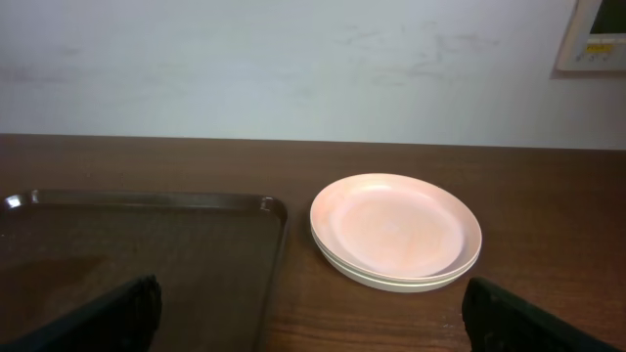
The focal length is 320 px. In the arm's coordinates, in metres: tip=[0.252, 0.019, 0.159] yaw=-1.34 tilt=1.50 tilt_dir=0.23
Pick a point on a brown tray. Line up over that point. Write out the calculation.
Brown tray: at (85, 240)
Spot straight below the gripper: below the image
Gap right in the image ~ -0.273 m
Gap up in the image ~ 0.224 m
Image right, in the arm's axes = (cos(yaw), sin(yaw)) = (cos(-1.34), sin(-1.34)) = (0.229, -0.973)
Image up, in the arm's axes = (-sin(yaw), cos(yaw)) = (0.973, 0.229)
Move = gap right * image right + gap up * image up = -0.273 * (0.229, -0.973) + 0.224 * (0.973, 0.229) = (0.155, 0.317) m
Target = tip + move = (0.252, 0.019) + (0.155, 0.317) = (0.407, 0.336) m
Length of the move = sqrt(0.155**2 + 0.317**2) = 0.353 m
Lined up to begin with (within 0.02 m)? 0.353 >= 0.02, so no
